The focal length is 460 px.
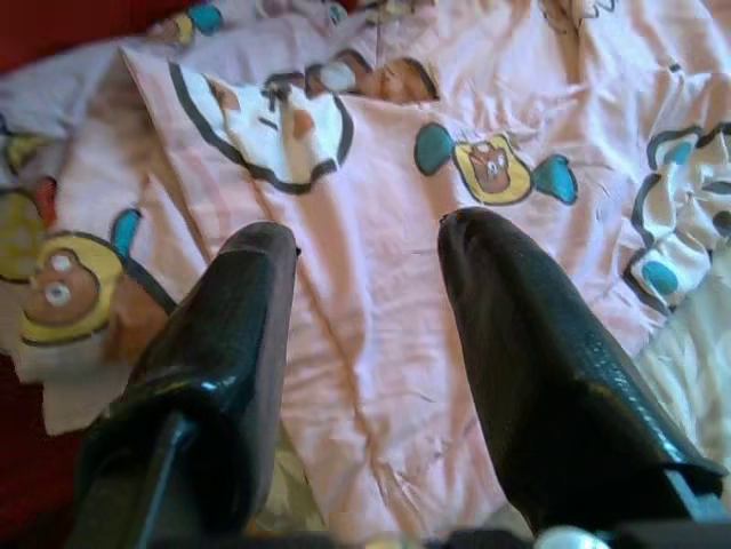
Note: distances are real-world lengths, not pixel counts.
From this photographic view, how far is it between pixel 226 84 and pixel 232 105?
0.082 feet

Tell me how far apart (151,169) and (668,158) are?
432 mm

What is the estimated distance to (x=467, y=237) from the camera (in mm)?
88

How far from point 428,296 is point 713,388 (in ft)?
0.702

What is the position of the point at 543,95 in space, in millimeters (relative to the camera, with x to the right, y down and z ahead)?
(178, -172, 440)

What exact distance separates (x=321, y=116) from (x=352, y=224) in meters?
0.104

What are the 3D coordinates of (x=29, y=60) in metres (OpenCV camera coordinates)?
(-0.298, -0.189, 0.404)

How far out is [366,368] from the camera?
30.7 centimetres

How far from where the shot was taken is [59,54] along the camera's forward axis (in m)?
0.421

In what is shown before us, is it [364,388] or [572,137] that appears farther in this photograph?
[572,137]

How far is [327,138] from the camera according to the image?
364 millimetres

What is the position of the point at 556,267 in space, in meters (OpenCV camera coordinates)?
(0.031, -0.001, 0.072)

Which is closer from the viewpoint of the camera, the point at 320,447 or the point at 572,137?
the point at 320,447

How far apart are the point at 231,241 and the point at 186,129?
27.5cm

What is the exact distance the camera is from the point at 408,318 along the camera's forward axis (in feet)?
1.071

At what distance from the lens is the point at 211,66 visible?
16.49 inches

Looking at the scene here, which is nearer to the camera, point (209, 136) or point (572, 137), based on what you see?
point (209, 136)

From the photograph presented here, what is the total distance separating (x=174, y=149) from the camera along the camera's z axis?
1.040 feet

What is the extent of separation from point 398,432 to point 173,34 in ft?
1.419

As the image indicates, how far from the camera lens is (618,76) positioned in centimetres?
47.4

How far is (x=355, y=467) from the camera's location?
0.947ft
